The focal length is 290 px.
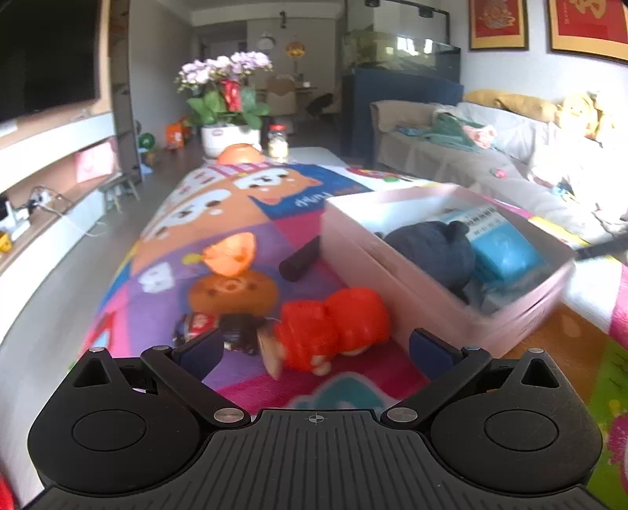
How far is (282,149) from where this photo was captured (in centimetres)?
121.1

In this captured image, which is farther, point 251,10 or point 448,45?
point 251,10

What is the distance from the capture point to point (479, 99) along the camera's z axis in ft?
5.28

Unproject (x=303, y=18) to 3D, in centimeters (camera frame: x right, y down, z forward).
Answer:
(-18.6, -421.2, 386.5)

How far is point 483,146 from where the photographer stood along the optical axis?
1.38 m

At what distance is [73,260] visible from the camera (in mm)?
1259

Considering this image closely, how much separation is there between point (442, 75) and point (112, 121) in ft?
9.12

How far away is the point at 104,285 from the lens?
1.09m

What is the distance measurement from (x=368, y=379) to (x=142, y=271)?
0.865 ft

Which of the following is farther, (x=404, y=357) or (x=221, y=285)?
(x=221, y=285)

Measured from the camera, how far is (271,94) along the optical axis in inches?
131.63

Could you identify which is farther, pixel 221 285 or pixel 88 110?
pixel 88 110

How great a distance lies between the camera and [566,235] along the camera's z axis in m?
0.36

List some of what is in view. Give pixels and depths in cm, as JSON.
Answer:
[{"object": "pink box", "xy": [428, 298], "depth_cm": 16.9}, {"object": "red doll", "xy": [330, 326], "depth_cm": 18.1}]

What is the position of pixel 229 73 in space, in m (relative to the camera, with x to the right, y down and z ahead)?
(-0.343, -0.747, 0.983)

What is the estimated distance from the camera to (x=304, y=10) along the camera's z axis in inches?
147.68

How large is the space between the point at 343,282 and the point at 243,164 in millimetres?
406

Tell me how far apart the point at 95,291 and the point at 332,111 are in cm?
345.9
